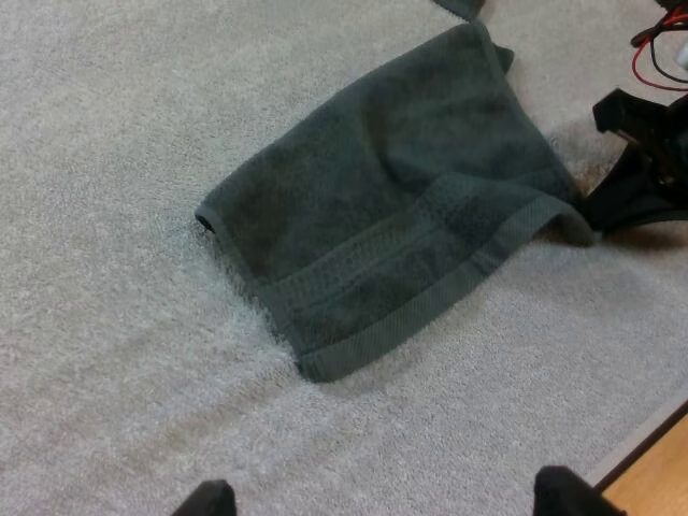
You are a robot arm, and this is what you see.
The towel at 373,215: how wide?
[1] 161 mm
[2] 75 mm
1

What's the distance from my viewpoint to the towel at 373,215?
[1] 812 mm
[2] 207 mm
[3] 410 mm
3

